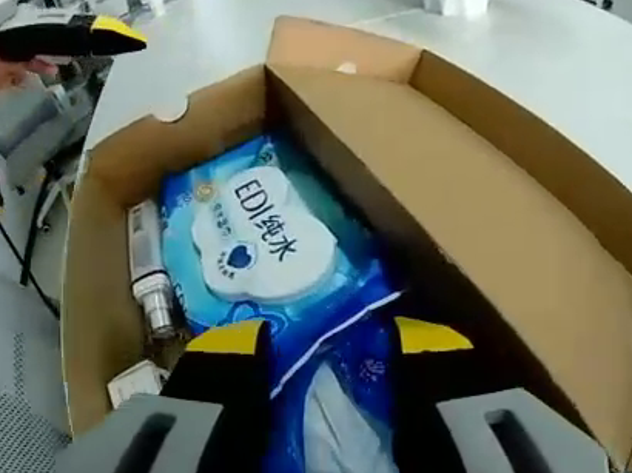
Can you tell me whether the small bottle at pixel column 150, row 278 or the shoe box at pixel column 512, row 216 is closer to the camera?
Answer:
the shoe box
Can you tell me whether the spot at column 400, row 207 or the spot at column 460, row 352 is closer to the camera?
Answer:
the spot at column 460, row 352
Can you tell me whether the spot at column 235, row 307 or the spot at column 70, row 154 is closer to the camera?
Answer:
the spot at column 235, row 307
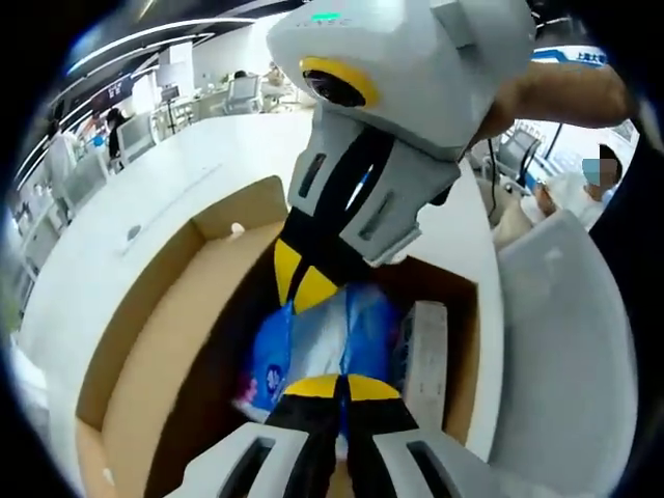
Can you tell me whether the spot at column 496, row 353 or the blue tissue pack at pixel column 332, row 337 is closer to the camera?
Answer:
the blue tissue pack at pixel column 332, row 337
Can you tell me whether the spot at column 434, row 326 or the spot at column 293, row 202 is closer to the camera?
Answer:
the spot at column 293, row 202
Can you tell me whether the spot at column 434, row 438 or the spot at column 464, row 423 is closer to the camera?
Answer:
the spot at column 434, row 438
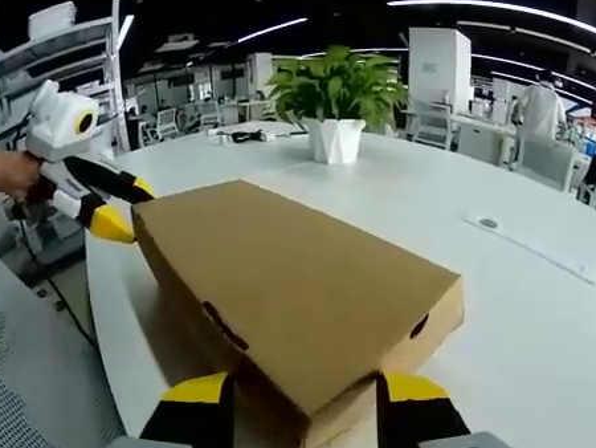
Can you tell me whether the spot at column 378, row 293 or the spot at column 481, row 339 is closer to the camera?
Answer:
the spot at column 378, row 293
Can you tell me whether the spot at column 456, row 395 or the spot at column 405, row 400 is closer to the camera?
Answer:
the spot at column 405, row 400
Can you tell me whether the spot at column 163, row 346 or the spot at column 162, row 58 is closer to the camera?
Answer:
the spot at column 163, row 346
